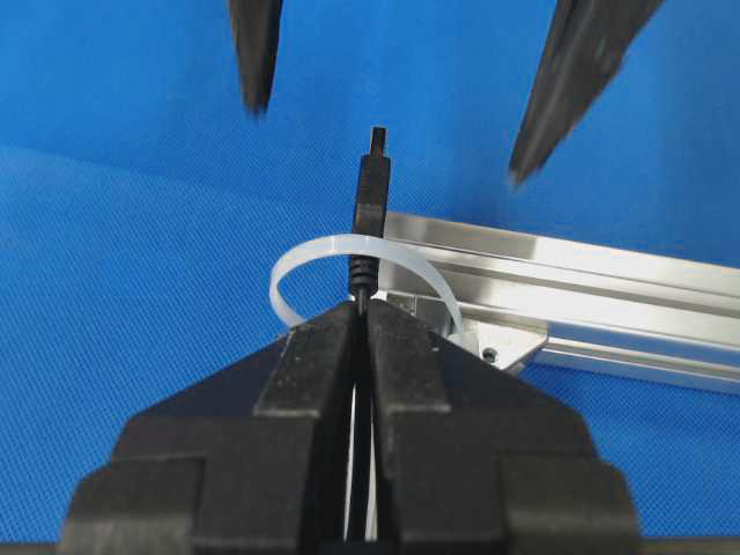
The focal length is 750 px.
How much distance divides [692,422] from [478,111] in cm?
13.6

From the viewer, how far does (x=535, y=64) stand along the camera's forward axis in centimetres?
30.3

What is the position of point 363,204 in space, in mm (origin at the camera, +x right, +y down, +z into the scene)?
(0, -18, 159)

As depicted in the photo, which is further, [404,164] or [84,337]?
[404,164]

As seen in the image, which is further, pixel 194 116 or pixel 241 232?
pixel 194 116

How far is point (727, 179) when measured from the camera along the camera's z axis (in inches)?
11.03

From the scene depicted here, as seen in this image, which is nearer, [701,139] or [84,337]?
[84,337]

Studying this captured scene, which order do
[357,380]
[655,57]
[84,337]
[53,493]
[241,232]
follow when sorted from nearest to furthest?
[357,380]
[53,493]
[84,337]
[241,232]
[655,57]

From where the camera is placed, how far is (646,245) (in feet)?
0.859

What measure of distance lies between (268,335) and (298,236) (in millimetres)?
38

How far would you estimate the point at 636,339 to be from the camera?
212 millimetres

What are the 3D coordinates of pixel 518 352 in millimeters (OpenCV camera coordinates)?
(43, 18, 210)

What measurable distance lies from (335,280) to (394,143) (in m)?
0.063

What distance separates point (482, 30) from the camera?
0.311 meters

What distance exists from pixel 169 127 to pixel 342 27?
85mm

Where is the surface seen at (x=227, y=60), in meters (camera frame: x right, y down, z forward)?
(-0.054, -0.088, 0.292)

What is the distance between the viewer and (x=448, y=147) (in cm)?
27.8

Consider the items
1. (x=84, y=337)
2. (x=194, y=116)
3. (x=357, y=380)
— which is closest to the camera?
(x=357, y=380)

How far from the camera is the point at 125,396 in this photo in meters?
0.220

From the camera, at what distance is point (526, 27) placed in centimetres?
31.4

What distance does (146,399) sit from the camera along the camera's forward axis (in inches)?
8.64

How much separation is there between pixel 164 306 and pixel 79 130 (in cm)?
8.1

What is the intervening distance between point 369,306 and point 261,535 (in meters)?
0.074
